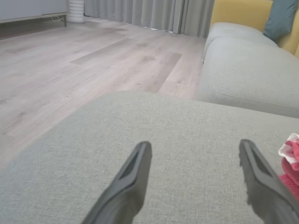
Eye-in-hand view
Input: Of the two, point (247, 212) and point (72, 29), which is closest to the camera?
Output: Point (247, 212).
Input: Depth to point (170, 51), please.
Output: 97.9 inches.
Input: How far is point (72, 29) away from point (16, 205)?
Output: 115.9 inches.
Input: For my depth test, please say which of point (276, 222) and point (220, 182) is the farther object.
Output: Point (220, 182).
